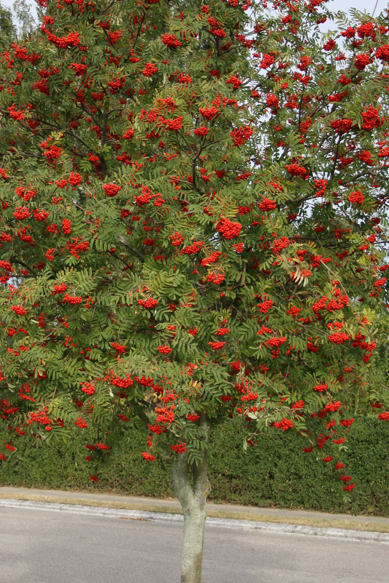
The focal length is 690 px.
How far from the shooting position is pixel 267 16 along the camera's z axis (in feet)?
18.5

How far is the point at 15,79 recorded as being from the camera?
576 centimetres

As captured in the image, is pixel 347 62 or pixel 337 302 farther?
pixel 347 62

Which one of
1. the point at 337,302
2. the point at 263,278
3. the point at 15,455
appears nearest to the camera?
the point at 337,302

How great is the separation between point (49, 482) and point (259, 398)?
44.0 ft

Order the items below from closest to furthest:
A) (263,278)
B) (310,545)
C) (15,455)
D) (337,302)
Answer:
(337,302) < (263,278) < (15,455) < (310,545)

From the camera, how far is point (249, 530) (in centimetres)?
1211

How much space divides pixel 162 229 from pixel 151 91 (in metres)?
1.61

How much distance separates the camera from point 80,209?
193 inches

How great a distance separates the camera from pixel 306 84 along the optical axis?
16.8 ft

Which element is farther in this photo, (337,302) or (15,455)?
(15,455)

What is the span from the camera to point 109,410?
4.48 metres

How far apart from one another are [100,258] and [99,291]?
12.9 inches

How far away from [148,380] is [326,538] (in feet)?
28.0

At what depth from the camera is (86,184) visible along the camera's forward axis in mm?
5214

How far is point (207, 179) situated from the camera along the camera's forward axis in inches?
191

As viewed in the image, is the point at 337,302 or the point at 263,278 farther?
the point at 263,278

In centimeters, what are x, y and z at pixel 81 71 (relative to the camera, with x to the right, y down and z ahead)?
(-86, -168, 529)

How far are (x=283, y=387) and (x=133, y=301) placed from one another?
3.79ft

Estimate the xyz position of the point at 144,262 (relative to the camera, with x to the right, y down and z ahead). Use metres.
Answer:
(-0.36, -0.21, 5.00)

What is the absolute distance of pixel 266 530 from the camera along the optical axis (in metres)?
12.0

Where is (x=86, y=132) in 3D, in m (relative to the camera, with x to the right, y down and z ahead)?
(-0.98, -1.45, 6.31)

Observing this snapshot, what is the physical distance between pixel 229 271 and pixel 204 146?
0.87m
